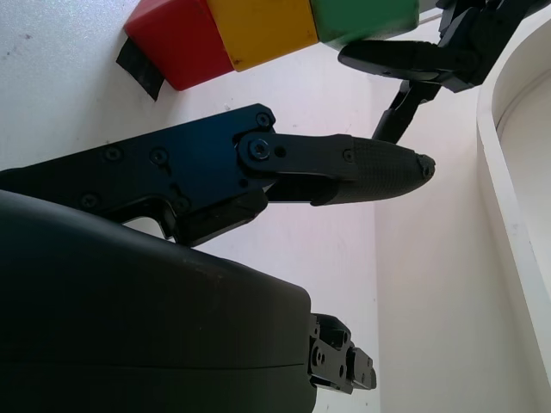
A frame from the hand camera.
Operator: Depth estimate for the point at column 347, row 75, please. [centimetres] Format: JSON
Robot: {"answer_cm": 67.4}
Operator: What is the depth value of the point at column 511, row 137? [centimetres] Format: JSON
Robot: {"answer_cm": 84.3}
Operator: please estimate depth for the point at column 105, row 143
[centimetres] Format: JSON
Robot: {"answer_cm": 16.7}
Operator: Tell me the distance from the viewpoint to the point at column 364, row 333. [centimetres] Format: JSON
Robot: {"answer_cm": 51.4}
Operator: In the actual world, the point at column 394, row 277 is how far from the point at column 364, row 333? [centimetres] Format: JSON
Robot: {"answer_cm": 22.6}
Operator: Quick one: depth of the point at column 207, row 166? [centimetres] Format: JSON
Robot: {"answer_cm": 8.5}
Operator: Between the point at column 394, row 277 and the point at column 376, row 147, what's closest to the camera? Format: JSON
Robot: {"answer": "point at column 376, row 147"}
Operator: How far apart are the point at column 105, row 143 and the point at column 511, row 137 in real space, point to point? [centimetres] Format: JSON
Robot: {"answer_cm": 95.8}
